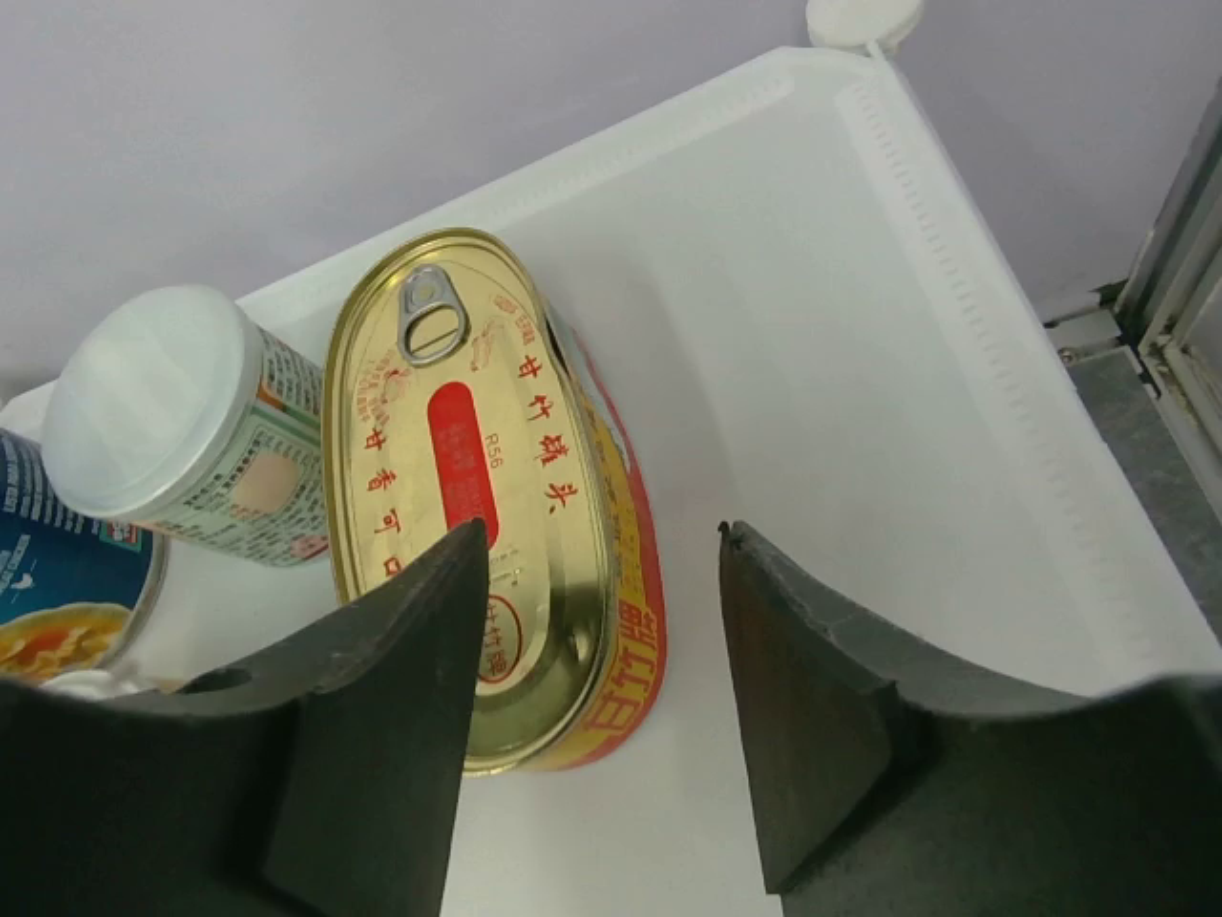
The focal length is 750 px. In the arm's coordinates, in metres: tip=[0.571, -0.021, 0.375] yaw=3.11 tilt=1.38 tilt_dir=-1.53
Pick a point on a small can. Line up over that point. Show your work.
Small can: pixel (468, 409)
Going straight down, the gripper lands at: (634, 576)
Error right in the image ≈ -0.041 m
Error up in the image ≈ 0.047 m
Image right, in the arm's axes = (cos(yaw), sin(yaw)) = (cos(3.11), sin(3.11)) = (-1.000, 0.032)
Image up, in the arm's axes = (-sin(yaw), cos(yaw)) = (-0.032, -1.000)
Move = error right × image right + error up × image up = -0.041 × (-1.000, 0.032) + 0.047 × (-0.032, -1.000) = (0.039, -0.048) m
New position = tip + move = (0.571, -0.021) + (0.039, -0.048) = (0.610, -0.069) m
Distance to move = √(0.039² + (-0.048)²) = 0.062 m
Lined up to begin with (within 0.02 m)? 0.062 ≥ 0.02, so no
